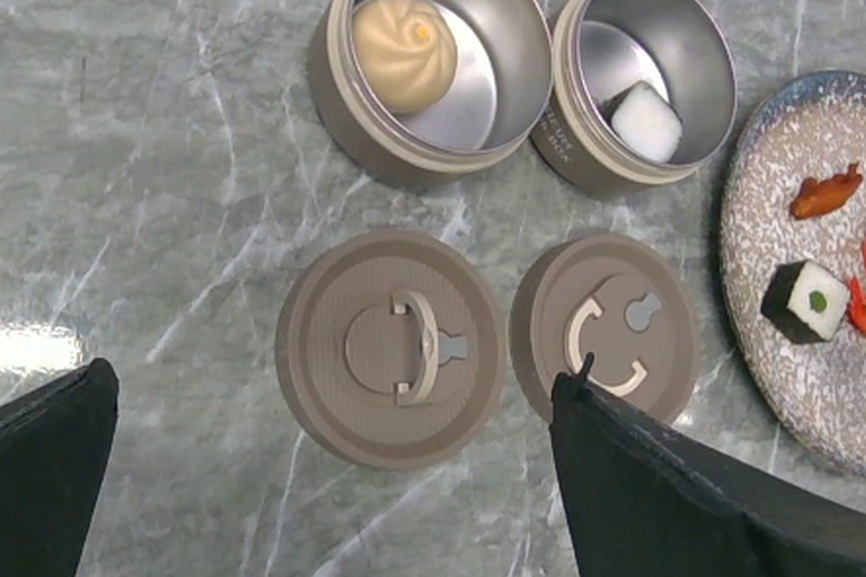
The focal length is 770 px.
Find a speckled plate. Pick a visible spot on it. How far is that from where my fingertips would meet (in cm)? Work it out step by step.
Where the fingertips would meet: at (330, 387), depth ≈ 14.9 cm
Speckled plate: at (829, 394), depth ≈ 48.2 cm
Ahead = object depth − fingertip depth = 48.2 − 14.9 = 33.3 cm
Right of the fingertips ≈ 30.4 cm
Down from the fingertips ≈ 4.4 cm
Distance = √(ahead² + right² + down²) = √(33.3² + 30.4² + 4.4²) = 45.3 cm
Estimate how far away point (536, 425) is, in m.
0.410
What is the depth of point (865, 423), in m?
0.490
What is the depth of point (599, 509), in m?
0.119
